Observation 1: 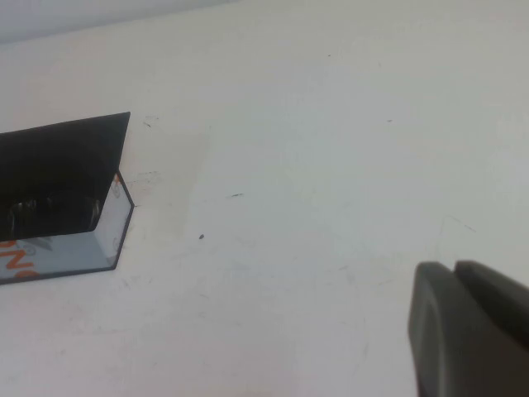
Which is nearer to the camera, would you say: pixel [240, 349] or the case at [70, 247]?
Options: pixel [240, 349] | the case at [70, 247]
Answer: pixel [240, 349]
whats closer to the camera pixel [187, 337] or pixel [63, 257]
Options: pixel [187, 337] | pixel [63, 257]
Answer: pixel [187, 337]
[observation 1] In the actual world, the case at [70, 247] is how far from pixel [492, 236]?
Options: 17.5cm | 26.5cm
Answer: 26.5cm
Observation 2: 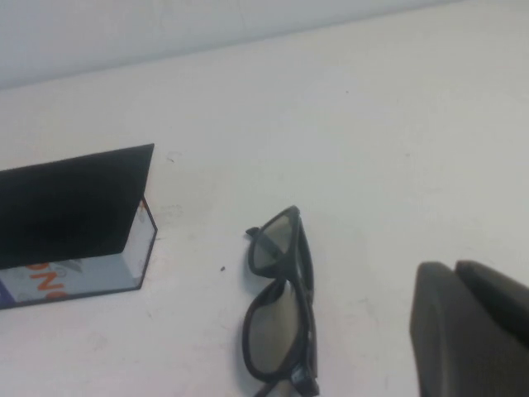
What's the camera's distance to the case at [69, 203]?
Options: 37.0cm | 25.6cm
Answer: 37.0cm
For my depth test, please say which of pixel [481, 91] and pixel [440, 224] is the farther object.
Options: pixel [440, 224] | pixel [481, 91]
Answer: pixel [481, 91]
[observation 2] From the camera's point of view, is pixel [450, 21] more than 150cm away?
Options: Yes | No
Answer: No
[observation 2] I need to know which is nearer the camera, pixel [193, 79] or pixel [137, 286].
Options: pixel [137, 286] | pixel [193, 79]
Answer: pixel [137, 286]
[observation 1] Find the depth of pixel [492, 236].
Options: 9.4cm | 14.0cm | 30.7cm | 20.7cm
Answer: 30.7cm
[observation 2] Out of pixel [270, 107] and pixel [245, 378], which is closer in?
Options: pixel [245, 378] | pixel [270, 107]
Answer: pixel [245, 378]
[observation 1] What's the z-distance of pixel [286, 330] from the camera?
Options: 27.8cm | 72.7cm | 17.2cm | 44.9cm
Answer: 27.8cm
